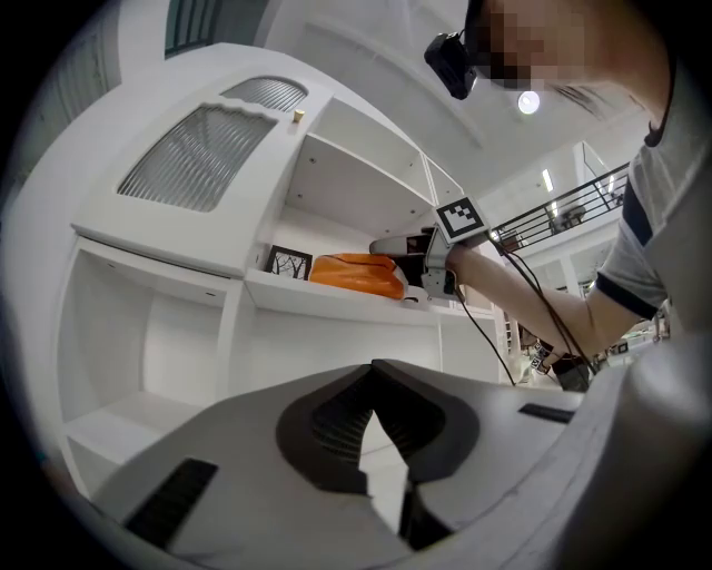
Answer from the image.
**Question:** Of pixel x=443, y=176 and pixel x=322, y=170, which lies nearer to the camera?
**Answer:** It looks like pixel x=322, y=170 is nearer.

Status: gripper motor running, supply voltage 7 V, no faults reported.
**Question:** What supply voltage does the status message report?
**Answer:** 7 V

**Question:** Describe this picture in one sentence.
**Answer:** A fisheye view past a gripper's jaws shows a person reaching into a white shelving unit with a device on their hand, next to a soft orange item on a shelf.

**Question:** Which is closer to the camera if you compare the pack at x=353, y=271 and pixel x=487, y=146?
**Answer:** That would be the pack at x=353, y=271.

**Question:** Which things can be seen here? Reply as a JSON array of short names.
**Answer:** ["white cabinet with shelves", "ribbed glass door panel", "orange item", "small dark-framed item", "person's arm", "hand-held device with a square black-and-white marker", "black cables", "gripper jaws", "railing", "ceiling light"]

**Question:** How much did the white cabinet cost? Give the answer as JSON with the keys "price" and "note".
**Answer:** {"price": null, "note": "The cabinet's price can't be told from the photo."}

